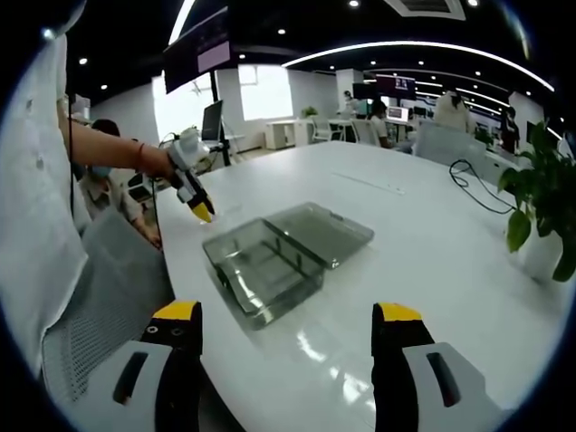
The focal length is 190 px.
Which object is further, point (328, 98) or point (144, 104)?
point (328, 98)

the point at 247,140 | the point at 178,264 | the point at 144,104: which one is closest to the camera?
the point at 178,264

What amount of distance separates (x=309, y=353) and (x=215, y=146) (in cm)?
93.0

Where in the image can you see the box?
[269,266]

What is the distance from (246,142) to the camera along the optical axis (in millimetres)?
4974

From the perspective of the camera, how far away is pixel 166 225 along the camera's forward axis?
440mm

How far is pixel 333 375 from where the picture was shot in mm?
139

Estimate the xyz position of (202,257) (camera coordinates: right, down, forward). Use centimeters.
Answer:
(-15.7, 7.6, 32.2)

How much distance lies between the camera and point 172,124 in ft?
12.181

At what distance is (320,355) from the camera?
0.534ft

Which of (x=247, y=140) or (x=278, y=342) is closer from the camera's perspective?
(x=278, y=342)

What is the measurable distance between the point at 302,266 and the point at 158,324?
21.8cm

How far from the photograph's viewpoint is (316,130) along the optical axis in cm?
356.3

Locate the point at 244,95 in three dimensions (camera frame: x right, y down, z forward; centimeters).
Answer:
(-117.9, -332.3, 444.6)

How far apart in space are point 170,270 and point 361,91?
4.127 m

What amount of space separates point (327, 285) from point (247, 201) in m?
0.337

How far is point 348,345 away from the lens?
0.168 metres

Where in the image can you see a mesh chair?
[105,289]

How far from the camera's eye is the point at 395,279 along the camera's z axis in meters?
0.237
